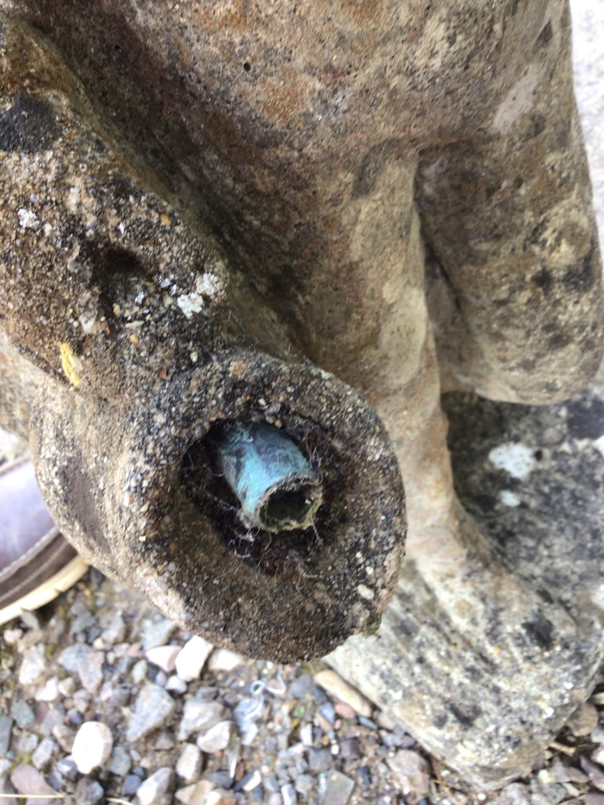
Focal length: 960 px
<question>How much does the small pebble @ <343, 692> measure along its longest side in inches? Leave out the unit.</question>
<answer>1.1</answer>
